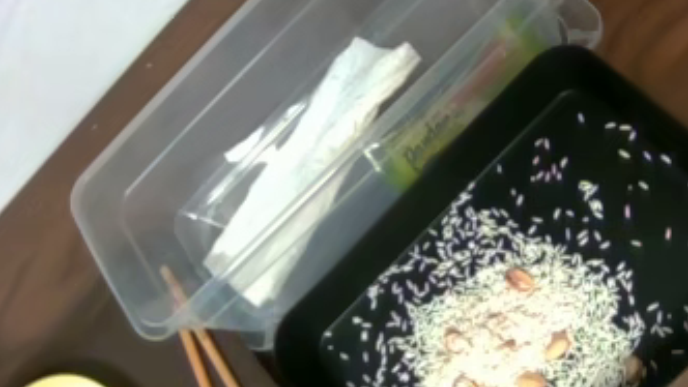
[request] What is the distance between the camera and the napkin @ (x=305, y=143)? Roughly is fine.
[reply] The depth is 0.49 m.
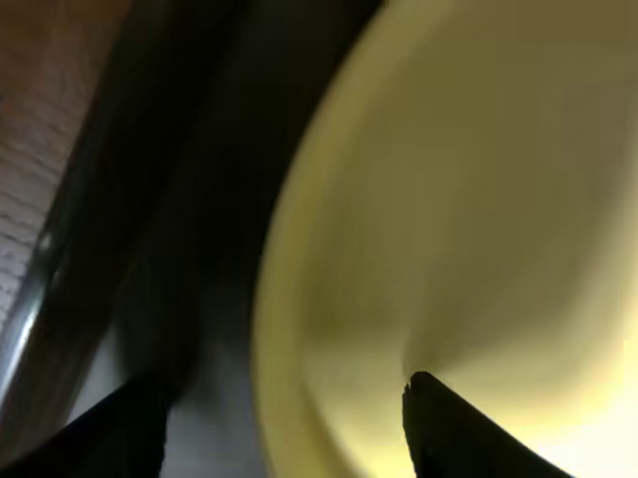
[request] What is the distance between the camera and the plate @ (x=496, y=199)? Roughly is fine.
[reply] The depth is 0.10 m.
